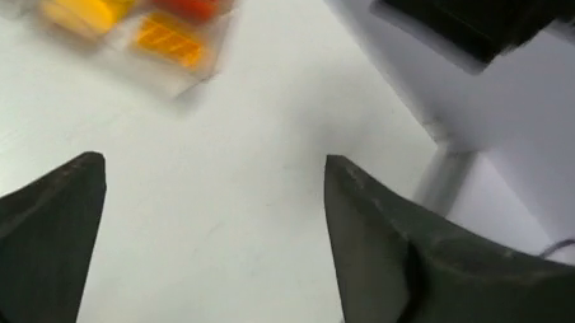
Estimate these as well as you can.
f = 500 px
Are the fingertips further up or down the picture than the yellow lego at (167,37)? Down
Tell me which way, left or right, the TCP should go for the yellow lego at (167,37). Left
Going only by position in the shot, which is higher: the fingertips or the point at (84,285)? The fingertips
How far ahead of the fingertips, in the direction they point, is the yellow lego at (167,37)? ~26.5 cm
